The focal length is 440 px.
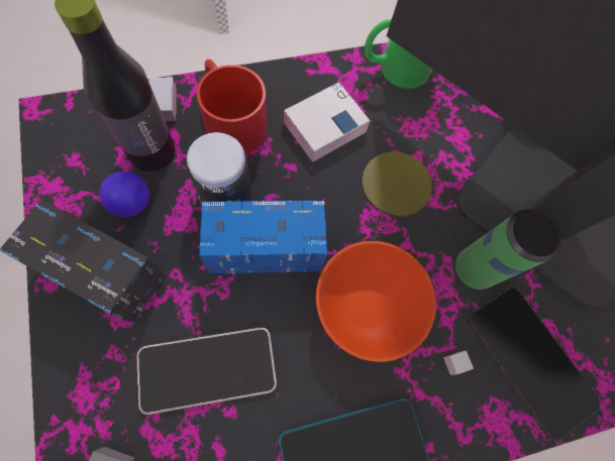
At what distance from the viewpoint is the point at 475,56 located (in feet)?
1.544

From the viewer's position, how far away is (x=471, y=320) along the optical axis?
508 millimetres

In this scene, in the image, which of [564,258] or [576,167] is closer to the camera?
[576,167]

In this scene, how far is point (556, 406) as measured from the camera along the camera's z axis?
19.00 inches

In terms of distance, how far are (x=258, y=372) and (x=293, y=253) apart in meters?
0.137

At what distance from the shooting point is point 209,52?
1685mm

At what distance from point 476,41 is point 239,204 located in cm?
30.2

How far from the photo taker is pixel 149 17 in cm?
172.1

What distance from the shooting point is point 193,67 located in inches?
65.26

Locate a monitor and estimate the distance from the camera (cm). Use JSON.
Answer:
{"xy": [597, 110], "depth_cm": 42.2}

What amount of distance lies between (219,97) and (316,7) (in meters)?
1.458

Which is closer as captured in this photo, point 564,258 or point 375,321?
point 375,321

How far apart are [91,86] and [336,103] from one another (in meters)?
0.292

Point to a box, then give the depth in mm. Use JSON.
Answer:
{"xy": [325, 121], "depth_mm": 560}

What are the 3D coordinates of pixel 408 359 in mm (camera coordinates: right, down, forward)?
(114, 147, 496)

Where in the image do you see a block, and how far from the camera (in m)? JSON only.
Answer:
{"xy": [458, 362], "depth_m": 0.479}

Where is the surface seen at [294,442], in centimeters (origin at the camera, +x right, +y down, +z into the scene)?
(-1.4, 21.9, 45.1)

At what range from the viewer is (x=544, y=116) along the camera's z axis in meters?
0.467

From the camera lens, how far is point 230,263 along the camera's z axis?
0.474 meters
